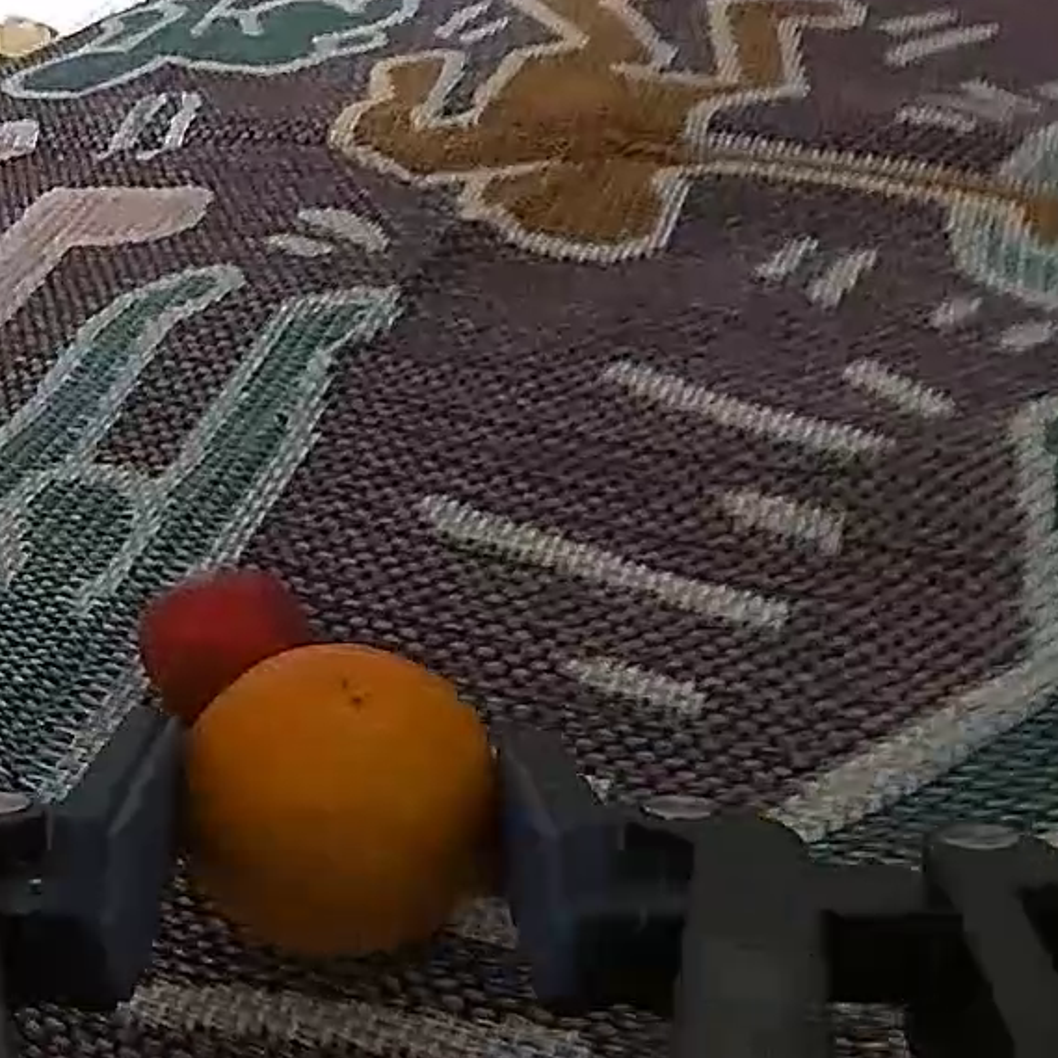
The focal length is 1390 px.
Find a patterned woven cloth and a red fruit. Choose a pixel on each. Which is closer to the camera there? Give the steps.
Patterned woven cloth: at (841, 404), depth: about 23.0 cm
Red fruit: at (211, 631), depth: about 18.8 cm
Comparison: 18.8 < 23.0
Closer: red fruit
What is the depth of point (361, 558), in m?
0.22
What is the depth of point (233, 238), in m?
0.32
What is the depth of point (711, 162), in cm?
30.9
